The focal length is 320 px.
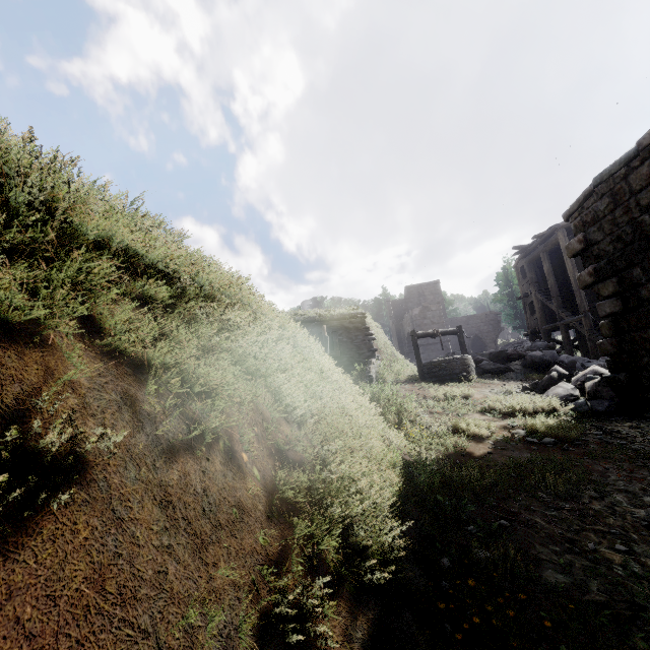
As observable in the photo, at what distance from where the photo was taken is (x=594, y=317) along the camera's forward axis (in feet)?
61.5

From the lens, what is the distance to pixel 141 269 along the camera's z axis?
210 centimetres

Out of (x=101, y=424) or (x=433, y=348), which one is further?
(x=433, y=348)

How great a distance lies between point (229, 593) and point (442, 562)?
1.96m

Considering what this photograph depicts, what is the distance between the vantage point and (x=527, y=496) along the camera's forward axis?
12.6 ft

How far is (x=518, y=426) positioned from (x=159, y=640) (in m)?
6.81

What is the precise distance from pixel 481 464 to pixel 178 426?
4.39 metres

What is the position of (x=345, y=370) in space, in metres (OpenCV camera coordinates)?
(0.93, 2.01, 14.46)

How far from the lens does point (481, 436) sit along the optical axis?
18.9ft

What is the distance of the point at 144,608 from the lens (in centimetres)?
118

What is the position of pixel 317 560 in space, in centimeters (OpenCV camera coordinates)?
(-4, 132, 182)

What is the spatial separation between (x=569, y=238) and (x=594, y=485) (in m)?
23.1

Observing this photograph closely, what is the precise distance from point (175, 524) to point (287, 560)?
725 mm

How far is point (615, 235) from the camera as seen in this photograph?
22.4ft

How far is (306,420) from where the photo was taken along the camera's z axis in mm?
2713

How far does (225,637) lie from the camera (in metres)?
1.36

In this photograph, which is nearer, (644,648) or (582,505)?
(644,648)

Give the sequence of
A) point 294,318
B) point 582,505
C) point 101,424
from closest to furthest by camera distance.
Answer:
point 101,424 < point 582,505 < point 294,318

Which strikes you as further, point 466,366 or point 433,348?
point 433,348

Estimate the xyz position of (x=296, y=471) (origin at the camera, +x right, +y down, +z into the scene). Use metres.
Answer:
(-0.19, 0.98, 2.16)

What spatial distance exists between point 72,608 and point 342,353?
13.7 meters

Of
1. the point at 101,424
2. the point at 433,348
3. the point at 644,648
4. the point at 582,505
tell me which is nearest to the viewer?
the point at 101,424

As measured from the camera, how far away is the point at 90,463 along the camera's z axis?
1282 mm
